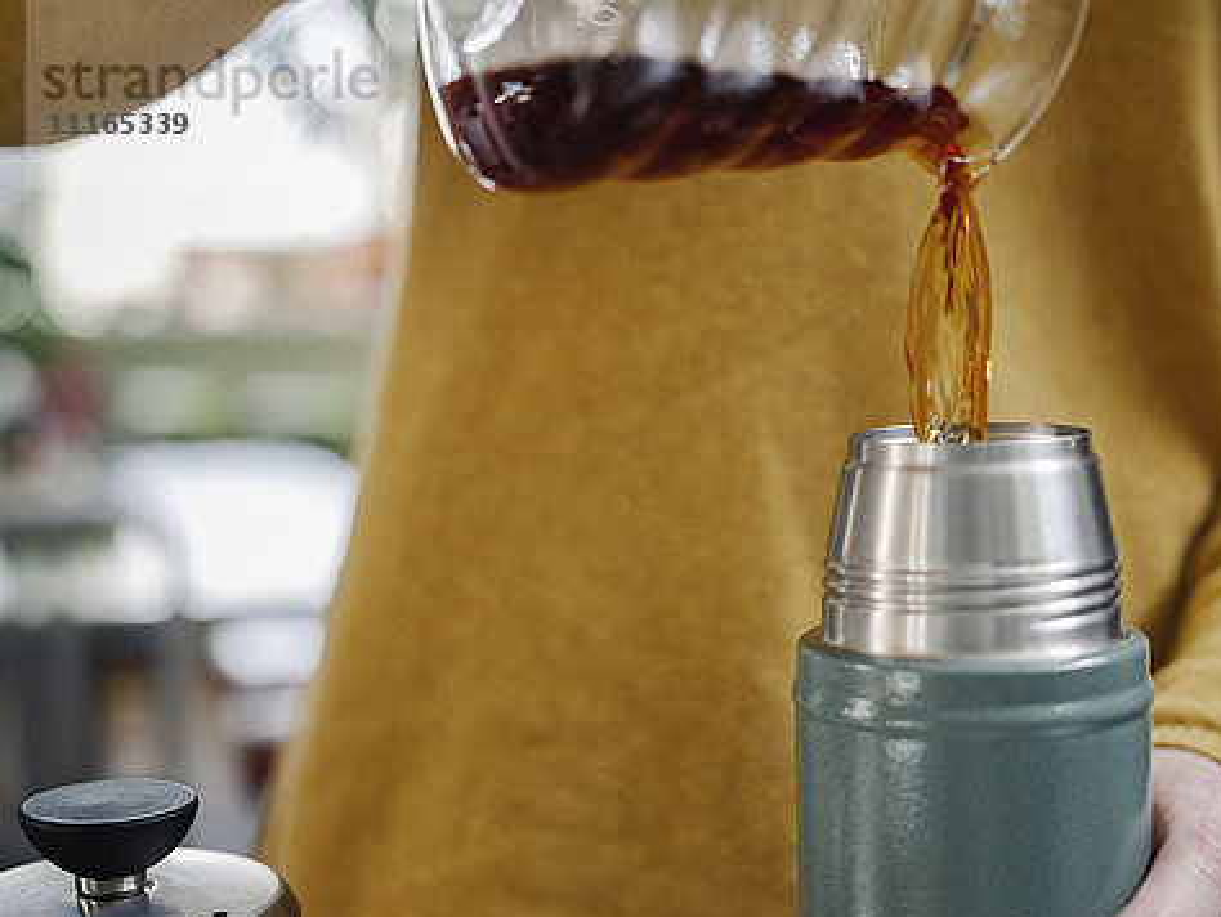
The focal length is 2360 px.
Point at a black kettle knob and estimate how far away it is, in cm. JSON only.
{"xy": [109, 828], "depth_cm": 58.2}
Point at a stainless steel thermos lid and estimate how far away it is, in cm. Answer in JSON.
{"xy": [972, 547], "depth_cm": 58.7}
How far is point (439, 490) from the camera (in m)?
0.84
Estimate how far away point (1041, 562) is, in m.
0.59
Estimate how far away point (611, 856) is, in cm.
80.4
